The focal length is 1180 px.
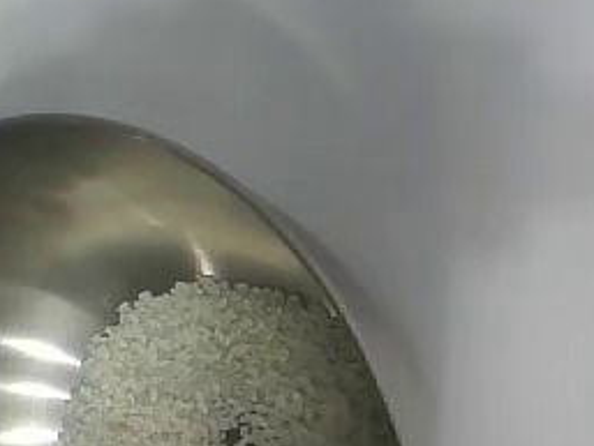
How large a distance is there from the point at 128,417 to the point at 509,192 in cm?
13.3

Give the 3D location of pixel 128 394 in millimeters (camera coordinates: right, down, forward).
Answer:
(-52, 53, 359)

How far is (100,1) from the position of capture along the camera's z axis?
0.382 metres

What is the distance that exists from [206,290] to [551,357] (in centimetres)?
10.1

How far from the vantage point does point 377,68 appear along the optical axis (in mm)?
341

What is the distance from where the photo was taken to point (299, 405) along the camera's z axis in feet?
1.111

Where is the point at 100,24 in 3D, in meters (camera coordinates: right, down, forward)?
(-0.063, -0.064, 0.381)

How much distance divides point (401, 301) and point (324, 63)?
0.073 m

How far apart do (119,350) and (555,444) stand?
0.435 feet

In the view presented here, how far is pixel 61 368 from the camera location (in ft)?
1.184

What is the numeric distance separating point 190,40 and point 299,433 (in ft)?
0.409

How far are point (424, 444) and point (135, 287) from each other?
0.099 meters

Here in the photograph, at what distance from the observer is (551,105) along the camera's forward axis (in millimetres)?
321

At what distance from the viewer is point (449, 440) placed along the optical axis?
327 mm

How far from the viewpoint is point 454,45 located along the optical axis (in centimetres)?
33.3

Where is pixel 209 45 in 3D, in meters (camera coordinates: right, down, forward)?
(-0.027, -0.054, 0.364)

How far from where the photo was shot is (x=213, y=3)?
1.195 feet

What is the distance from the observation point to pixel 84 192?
337mm
